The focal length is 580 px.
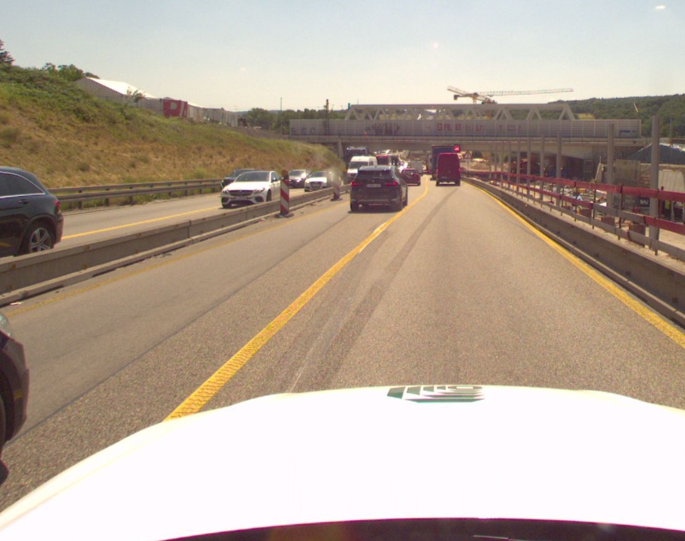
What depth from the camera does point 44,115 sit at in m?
37.0

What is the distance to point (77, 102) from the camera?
4216 centimetres

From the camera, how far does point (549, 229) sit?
40.3ft

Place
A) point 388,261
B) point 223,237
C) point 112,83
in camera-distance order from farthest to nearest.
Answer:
point 112,83
point 223,237
point 388,261

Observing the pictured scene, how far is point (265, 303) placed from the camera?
6.93 m

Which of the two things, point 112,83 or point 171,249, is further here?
point 112,83

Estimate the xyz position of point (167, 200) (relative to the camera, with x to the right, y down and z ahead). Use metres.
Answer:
(-8.45, -3.54, 30.06)

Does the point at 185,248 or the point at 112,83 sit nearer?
the point at 185,248

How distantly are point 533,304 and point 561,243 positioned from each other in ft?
16.7

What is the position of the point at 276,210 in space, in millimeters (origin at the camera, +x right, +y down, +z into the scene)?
(-2114, -2005, 19743)

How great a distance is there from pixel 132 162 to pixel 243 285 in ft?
112

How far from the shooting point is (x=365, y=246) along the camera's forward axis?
11.2m

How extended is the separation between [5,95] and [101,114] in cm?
800

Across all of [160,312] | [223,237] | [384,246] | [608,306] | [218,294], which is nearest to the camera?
[608,306]

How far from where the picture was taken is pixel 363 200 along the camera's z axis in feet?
63.6

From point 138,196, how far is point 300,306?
2390 cm

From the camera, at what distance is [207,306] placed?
270 inches

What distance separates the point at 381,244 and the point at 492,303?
17.1ft

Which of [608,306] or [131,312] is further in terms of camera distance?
[131,312]

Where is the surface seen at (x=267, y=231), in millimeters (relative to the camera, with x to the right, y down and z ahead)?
(-1752, -966, 14647)

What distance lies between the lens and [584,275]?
7.74 metres

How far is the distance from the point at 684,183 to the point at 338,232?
60882 millimetres

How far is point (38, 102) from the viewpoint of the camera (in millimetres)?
38131
